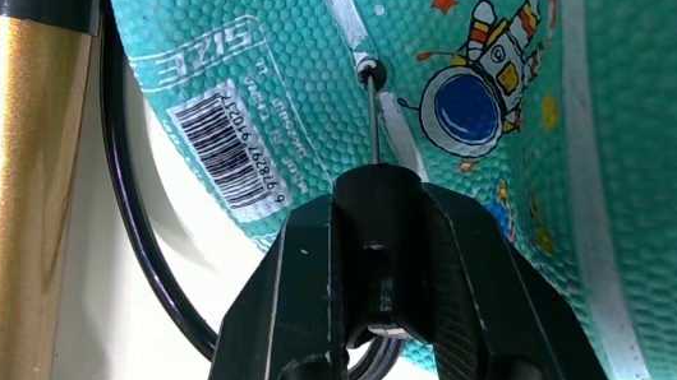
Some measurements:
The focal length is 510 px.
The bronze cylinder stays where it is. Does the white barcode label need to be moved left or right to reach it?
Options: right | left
left

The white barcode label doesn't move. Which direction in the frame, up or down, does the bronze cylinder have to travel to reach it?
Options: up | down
down

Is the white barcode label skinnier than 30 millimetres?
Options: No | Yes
Yes

